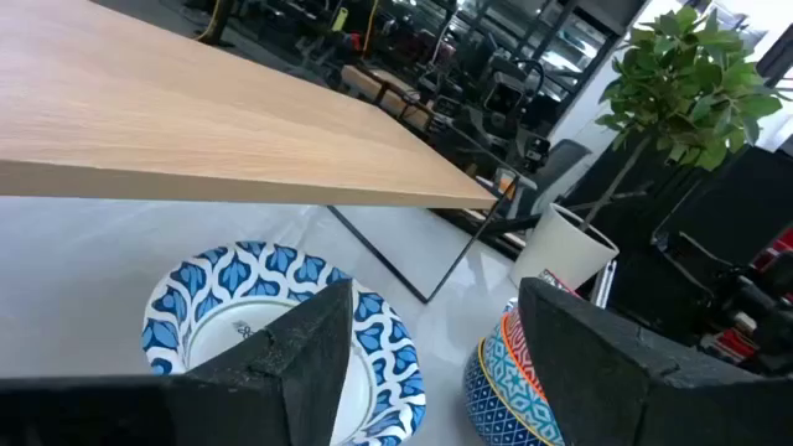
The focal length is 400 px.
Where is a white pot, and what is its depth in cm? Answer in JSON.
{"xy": [563, 252], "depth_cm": 62.8}
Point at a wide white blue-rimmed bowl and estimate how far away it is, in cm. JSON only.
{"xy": [236, 285], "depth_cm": 30.1}
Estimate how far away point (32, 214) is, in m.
0.278
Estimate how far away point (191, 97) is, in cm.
20.3
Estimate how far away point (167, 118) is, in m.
0.171
